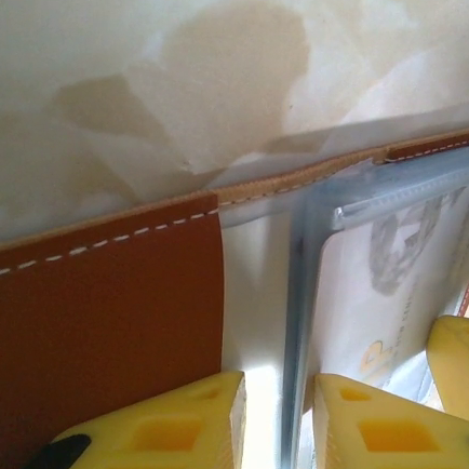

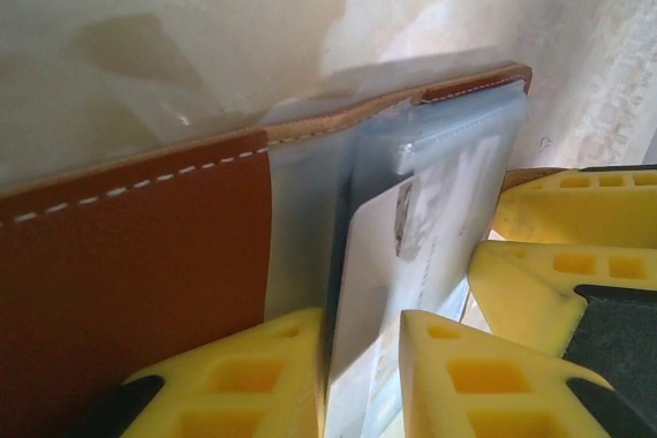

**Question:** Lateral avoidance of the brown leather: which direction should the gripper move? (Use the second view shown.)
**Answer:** Right

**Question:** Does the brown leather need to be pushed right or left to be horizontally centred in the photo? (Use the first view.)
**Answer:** Right

